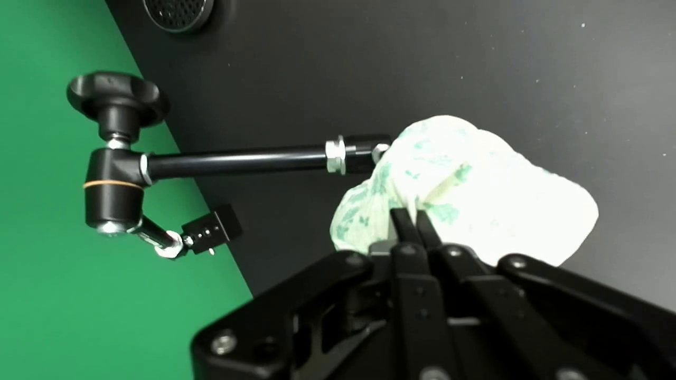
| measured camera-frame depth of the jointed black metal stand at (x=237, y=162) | 31cm |
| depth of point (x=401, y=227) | 15cm |
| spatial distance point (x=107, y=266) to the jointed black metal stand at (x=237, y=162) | 32cm |
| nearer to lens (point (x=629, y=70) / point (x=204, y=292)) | point (x=629, y=70) |
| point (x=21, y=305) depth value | 44cm |
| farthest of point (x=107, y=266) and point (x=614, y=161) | point (x=107, y=266) |
